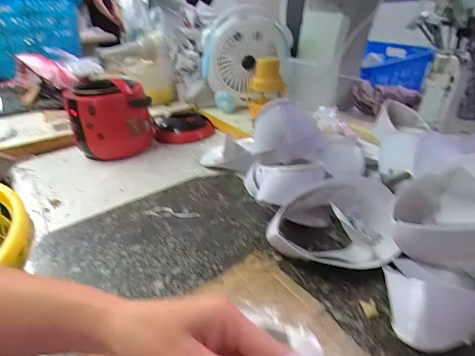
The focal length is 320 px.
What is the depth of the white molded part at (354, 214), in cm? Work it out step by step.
Opposite edges: (267, 226), (391, 226)
Real size: about 16.6 cm
Size in pixels = 391 - 267 = 124 px
Depth = focal length * real size / size in pixels = 320 * 16.6 / 124 = 42.8 cm
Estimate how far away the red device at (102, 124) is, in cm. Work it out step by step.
Opposite edges: (63, 101), (151, 101)
Real size: about 21.7 cm
Size in pixels = 151 - 63 = 88 px
Depth = focal length * real size / size in pixels = 320 * 21.7 / 88 = 78.9 cm
